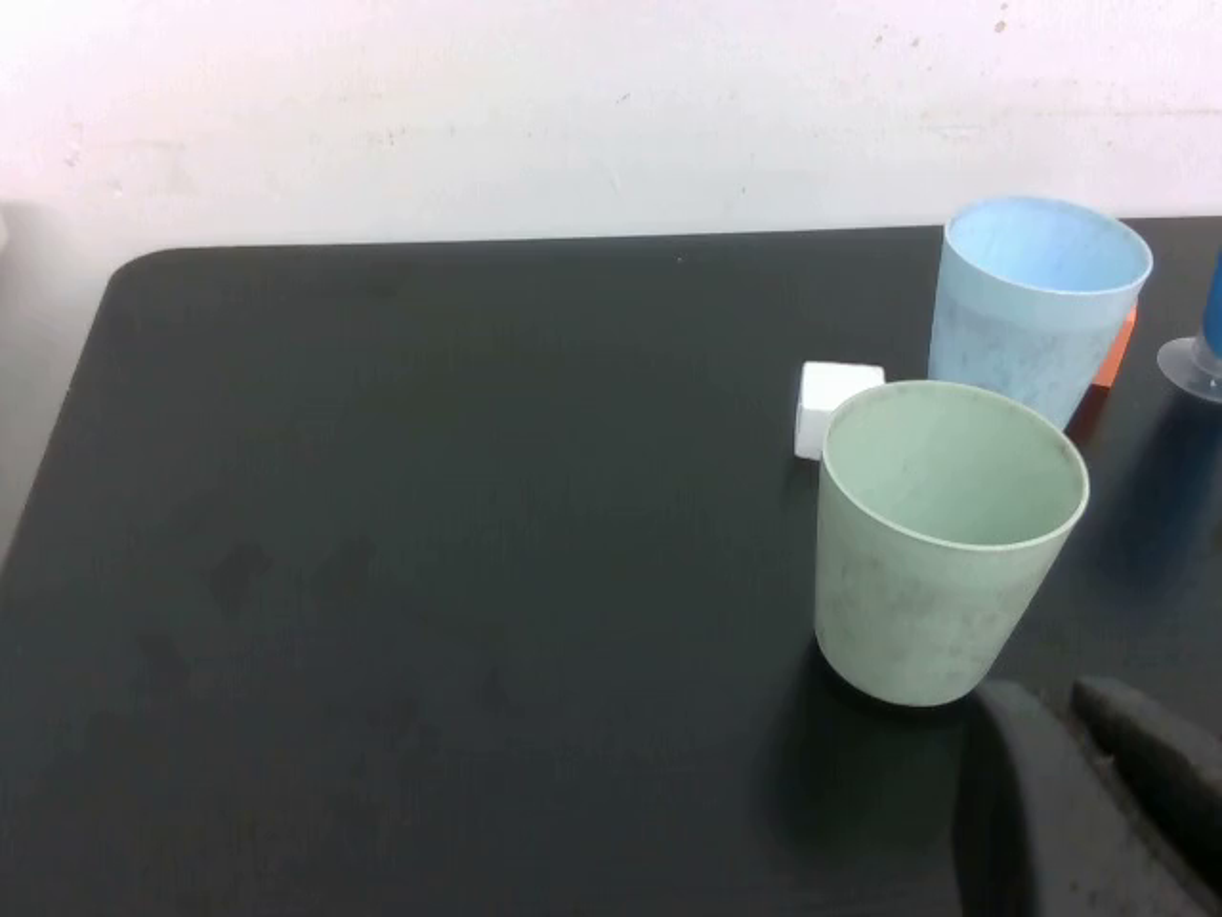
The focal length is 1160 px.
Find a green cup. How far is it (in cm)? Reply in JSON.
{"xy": [951, 491], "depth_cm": 38.9}
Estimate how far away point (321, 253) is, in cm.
61.9
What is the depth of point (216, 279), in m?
0.59
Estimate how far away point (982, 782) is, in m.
0.11
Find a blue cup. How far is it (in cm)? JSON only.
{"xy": [1024, 295], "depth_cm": 43.9}
